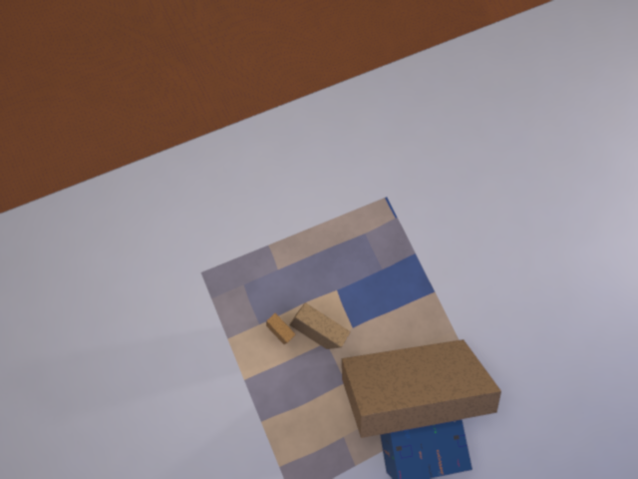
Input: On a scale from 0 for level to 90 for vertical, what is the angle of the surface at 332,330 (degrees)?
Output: 0 degrees
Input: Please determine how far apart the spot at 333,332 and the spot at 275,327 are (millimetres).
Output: 72 millimeters
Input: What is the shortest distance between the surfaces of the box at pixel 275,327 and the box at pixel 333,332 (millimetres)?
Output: 9 millimeters
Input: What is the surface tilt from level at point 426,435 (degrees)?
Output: 0 degrees
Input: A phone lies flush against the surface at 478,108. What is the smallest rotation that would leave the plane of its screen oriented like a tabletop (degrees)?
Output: 0 degrees
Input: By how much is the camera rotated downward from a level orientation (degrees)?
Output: 74 degrees
